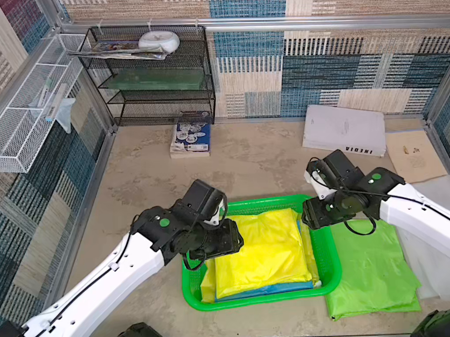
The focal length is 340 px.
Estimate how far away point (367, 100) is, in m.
1.218
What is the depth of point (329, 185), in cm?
66.4
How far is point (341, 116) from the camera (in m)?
1.193
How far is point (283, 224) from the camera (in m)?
0.880
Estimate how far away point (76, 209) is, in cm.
103.9
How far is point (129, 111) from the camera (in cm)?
120.5
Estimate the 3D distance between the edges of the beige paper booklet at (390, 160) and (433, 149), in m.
0.162
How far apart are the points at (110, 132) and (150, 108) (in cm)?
18.4
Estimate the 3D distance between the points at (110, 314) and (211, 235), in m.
0.219
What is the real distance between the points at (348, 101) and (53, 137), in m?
0.953
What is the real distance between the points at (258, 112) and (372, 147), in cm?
42.2
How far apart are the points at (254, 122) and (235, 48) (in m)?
0.298
